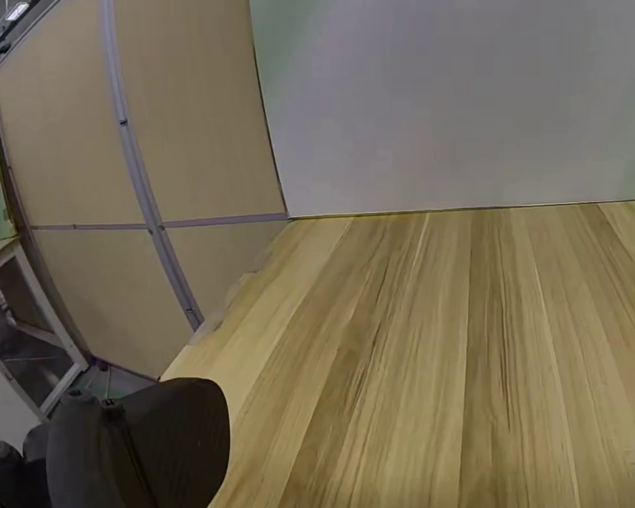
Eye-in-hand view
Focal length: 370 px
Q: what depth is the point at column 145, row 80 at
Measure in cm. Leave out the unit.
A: 73.0
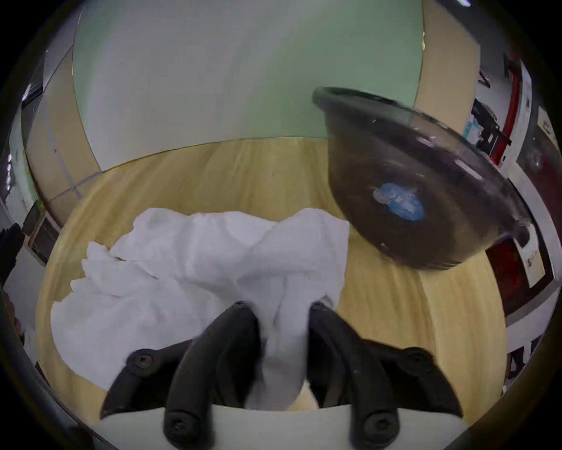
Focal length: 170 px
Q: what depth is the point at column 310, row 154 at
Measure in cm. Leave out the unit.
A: 35.1
